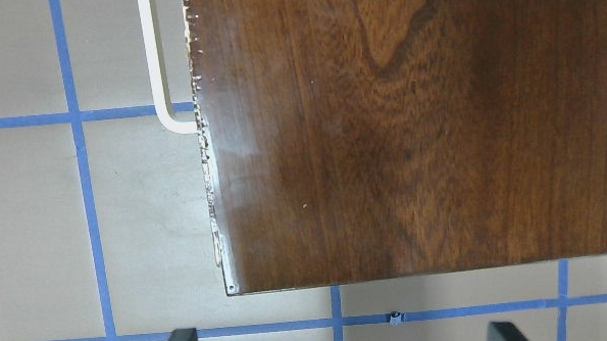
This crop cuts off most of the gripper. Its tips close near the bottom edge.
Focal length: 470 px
I'm aiming for the white handle: left or right from here? Return JSON. -> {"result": "left"}
The white handle: still ahead of the fingertips after they advance 24cm in the direction they face? Return JSON. -> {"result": false}
vertical offset, wrist-cam image, gripper line to the white handle
(Unit: cm) Return JSON. Positive means down. -> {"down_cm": -6.6}
